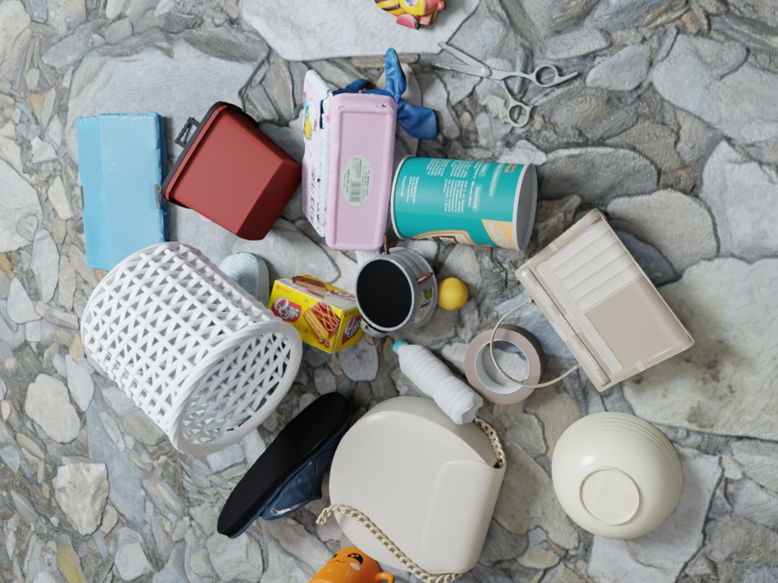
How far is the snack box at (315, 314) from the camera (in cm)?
96.9
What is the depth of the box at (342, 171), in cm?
90.3
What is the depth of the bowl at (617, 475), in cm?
86.2
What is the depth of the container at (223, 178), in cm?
96.6
